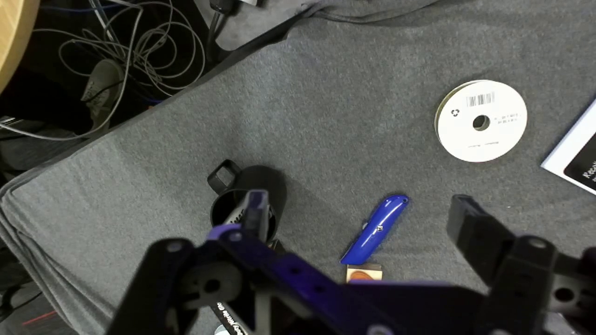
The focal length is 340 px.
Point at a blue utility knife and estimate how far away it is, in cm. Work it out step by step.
Pixel: (385, 214)
Edges: (365, 224), (384, 237)
Size in pixels = √((384 - 365)² + (237 - 224)²) = 23 px
Actual size ≈ 3.3 cm
Depth = focal length × actual size / size in pixels = 340 × 3.3 / 23 = 48.8 cm
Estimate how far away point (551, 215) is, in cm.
46.7
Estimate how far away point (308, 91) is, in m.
0.45
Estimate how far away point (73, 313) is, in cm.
63.0
